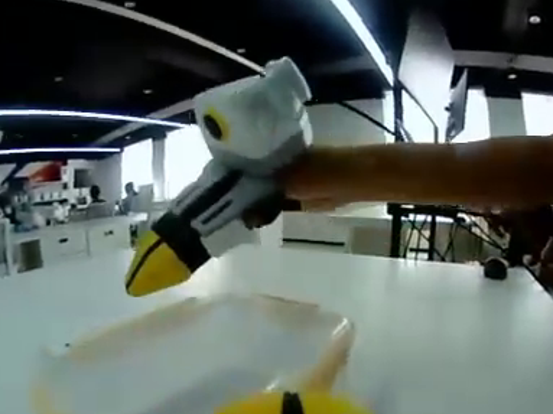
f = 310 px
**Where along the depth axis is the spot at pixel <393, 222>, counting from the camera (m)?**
1.01

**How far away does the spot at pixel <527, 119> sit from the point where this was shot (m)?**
3.55

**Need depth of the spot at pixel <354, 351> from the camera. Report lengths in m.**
0.30

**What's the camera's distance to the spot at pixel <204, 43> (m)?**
3.19

